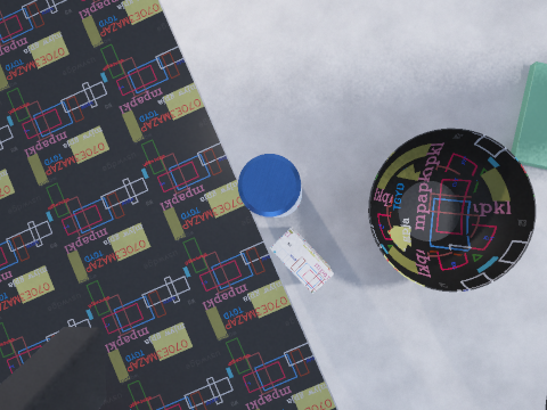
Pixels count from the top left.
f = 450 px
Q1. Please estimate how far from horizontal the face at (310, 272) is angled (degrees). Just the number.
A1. 0

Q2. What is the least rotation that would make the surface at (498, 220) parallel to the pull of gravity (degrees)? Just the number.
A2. 32

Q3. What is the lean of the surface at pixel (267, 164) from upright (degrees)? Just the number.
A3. 89

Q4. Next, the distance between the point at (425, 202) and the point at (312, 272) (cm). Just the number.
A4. 16.0

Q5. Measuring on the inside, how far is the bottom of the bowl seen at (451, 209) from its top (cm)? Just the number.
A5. 7.5

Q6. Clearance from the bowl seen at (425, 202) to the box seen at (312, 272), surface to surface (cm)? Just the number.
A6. 4.8

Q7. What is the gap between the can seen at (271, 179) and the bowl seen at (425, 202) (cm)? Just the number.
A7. 6.4

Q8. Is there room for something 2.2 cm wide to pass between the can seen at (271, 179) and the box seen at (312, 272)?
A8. No

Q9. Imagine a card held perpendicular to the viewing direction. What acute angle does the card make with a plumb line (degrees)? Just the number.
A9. 86

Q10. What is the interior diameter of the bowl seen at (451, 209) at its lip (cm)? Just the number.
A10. 14.9

